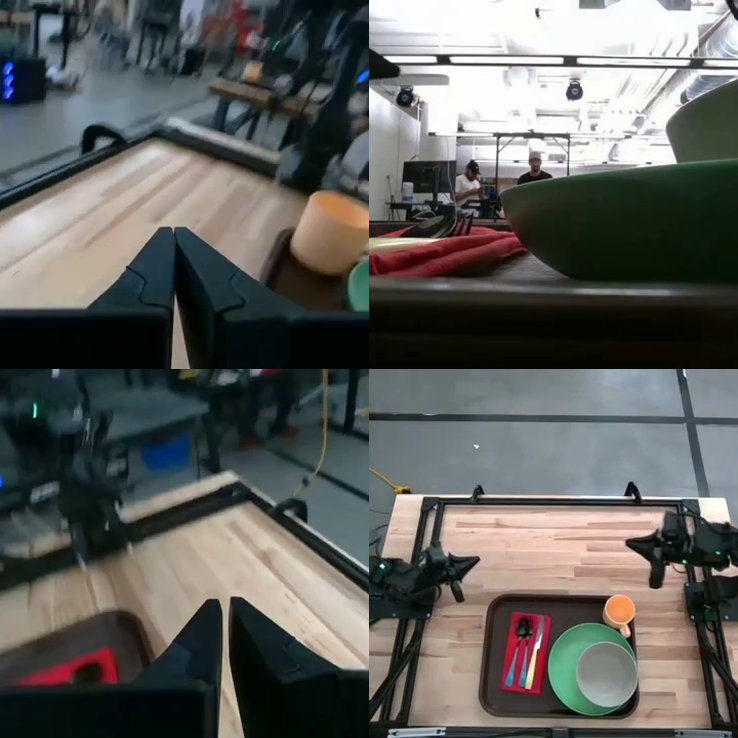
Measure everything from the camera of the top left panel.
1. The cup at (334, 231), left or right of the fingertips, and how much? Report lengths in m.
right 0.226 m
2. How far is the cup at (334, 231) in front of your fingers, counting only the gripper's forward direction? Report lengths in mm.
about 278 mm
